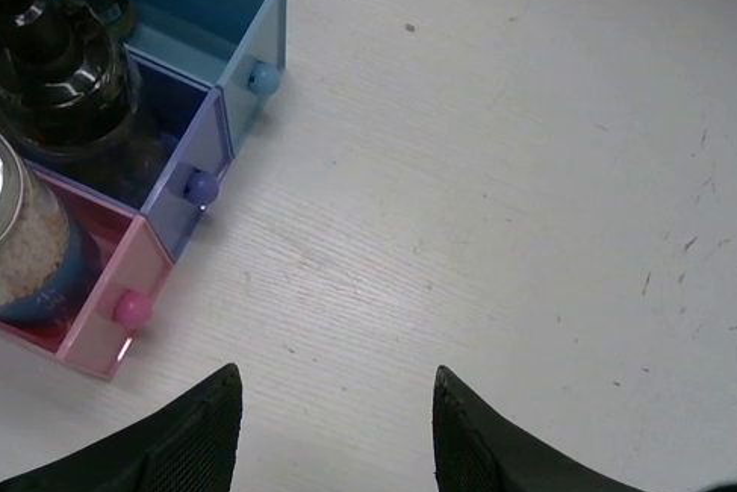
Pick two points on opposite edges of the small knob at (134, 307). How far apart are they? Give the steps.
Physical size: about 1.8 cm
Endpoints: (121, 324), (144, 296)
Size in the image = sqrt((144 - 121)^2 + (324 - 296)^2) = 36 px
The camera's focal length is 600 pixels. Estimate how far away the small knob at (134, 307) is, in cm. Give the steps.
Depth = focal length * physical size / size in the image = 600 * 1.8 / 36 = 30.0 cm
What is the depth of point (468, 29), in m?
0.403
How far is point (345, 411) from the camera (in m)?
0.337
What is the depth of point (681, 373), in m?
0.366
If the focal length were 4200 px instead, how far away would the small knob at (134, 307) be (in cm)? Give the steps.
Depth = focal length * physical size / size in the image = 4200 * 1.8 / 36 = 210.0 cm
